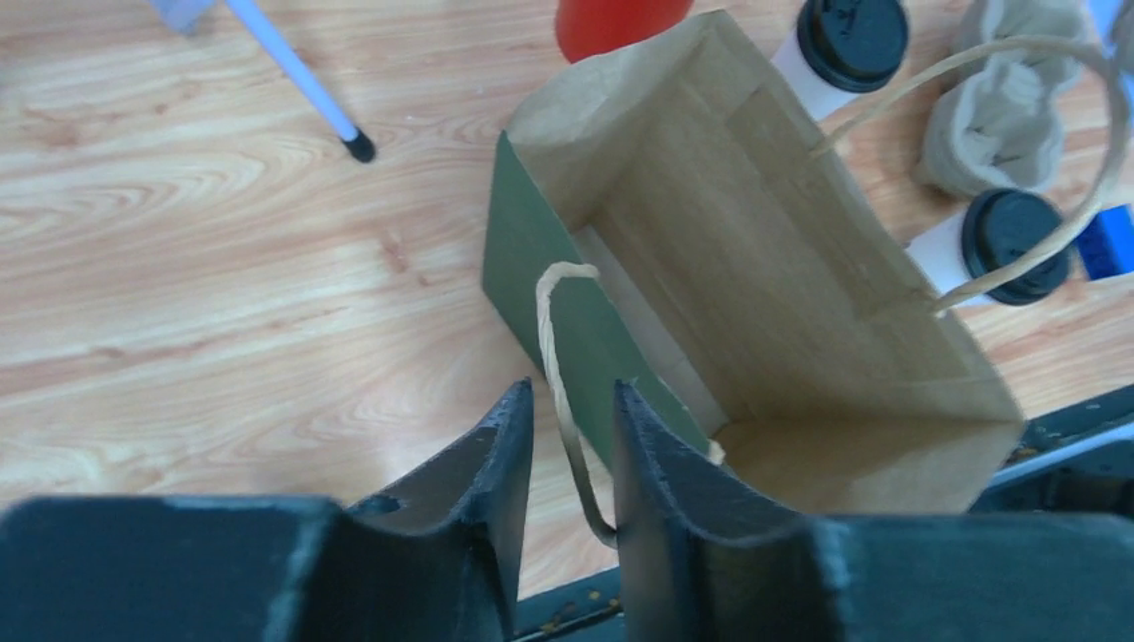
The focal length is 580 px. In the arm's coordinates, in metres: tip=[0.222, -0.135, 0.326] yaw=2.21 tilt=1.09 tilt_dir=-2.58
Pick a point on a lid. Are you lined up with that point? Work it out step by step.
Lid: at (852, 32)
Spot straight below the gripper: (509, 423)
Gap right in the image ≈ 0.236 m
Gap up in the image ≈ 0.288 m
Image right, in the arm's axes = (cos(yaw), sin(yaw)) = (cos(2.21), sin(2.21)) = (-0.597, 0.803)
Image up, in the arm's axes = (-sin(yaw), cos(yaw)) = (-0.803, -0.597)
Move = gap right × image right + gap up × image up = 0.236 × (-0.597, 0.803) + 0.288 × (-0.803, -0.597) = (-0.372, 0.018) m
Target = tip + move = (0.222, -0.135) + (-0.372, 0.018) = (-0.150, -0.117) m
Distance to move = √((-0.372)² + 0.018²) = 0.372 m
Lined up (within 0.02 m)? 0.372 ≥ 0.02, so no
